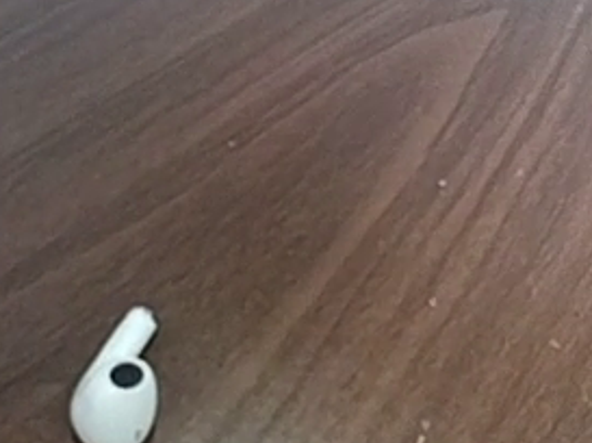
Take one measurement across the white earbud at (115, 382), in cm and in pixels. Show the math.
Physical size ~ 1.4 cm
Edge pixels: (79, 382), (155, 382)
Apparent size = 155 - 79 = 76 px
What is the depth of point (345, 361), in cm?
14.1
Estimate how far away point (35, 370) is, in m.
0.140
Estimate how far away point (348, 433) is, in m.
0.131
